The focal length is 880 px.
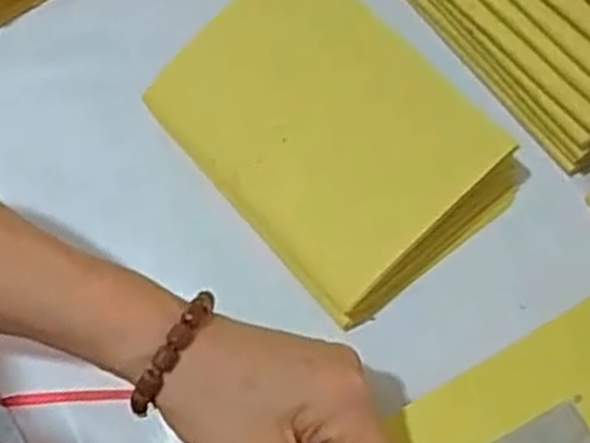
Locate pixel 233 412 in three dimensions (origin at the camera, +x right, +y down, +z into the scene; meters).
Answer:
(-0.022, 0.067, 0.311)

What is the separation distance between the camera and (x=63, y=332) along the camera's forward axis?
321mm

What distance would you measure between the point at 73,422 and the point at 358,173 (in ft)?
0.58

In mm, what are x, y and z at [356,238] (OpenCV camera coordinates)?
(29, 8, 407)

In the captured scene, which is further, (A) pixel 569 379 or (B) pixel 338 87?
(B) pixel 338 87

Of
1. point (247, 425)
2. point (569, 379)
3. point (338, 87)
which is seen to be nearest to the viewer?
point (247, 425)

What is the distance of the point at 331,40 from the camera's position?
43.8 centimetres

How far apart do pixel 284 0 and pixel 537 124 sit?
143 millimetres

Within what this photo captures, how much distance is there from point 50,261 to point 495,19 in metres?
0.25

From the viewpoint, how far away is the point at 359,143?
0.42m

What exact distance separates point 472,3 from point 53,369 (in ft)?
0.90

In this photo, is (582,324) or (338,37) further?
(338,37)

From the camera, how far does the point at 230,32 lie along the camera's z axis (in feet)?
1.47

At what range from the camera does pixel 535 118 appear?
1.452ft

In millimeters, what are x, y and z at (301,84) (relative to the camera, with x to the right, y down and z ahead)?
(3, -68, 436)

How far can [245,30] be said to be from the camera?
0.45 meters

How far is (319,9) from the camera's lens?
442mm

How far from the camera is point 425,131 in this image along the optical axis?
417 millimetres

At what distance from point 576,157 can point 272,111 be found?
0.15 m

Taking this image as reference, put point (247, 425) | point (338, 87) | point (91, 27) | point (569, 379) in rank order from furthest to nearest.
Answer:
point (91, 27) → point (338, 87) → point (569, 379) → point (247, 425)

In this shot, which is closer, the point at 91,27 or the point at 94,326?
the point at 94,326

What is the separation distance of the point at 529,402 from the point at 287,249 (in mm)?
127

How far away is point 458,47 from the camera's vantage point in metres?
0.47
